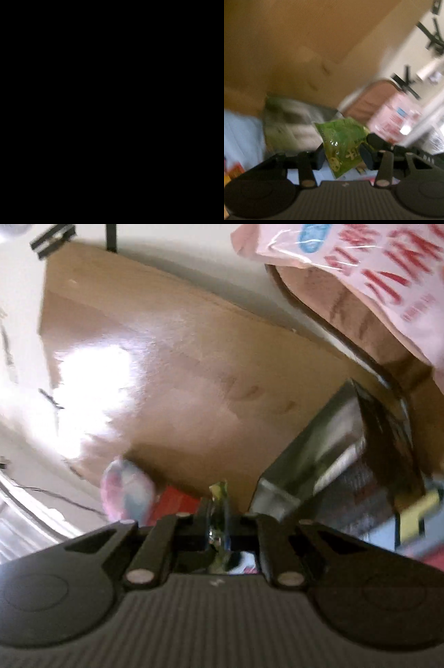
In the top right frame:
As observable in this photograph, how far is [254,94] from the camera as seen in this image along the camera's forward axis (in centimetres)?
24.5

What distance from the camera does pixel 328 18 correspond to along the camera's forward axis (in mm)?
175

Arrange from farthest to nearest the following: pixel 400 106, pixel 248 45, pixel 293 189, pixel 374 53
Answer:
1. pixel 400 106
2. pixel 374 53
3. pixel 248 45
4. pixel 293 189

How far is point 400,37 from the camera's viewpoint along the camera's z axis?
221 millimetres

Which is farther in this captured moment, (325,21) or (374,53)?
(374,53)

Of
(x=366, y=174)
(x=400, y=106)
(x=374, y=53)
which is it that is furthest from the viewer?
(x=366, y=174)

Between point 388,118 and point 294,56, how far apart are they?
26.9 cm

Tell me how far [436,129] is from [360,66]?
51.2cm

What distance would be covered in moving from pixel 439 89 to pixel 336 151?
1.906ft

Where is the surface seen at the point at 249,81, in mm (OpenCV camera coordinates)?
(-183, -63, 221)

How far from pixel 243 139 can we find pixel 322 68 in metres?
0.215

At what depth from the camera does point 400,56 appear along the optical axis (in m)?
0.277

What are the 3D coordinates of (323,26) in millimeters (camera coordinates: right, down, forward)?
(-21, -145, 185)

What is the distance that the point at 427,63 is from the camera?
0.302 meters

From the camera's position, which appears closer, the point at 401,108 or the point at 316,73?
the point at 316,73

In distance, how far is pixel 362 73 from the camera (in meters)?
0.276

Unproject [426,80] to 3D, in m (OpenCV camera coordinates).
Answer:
(0.291, -0.098, 0.316)

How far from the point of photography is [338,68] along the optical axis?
25.7 centimetres

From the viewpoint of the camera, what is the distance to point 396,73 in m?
0.319

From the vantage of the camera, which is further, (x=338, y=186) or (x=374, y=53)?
(x=374, y=53)

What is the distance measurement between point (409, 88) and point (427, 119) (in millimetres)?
266

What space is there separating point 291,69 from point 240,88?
0.428ft

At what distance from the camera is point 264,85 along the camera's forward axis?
243mm
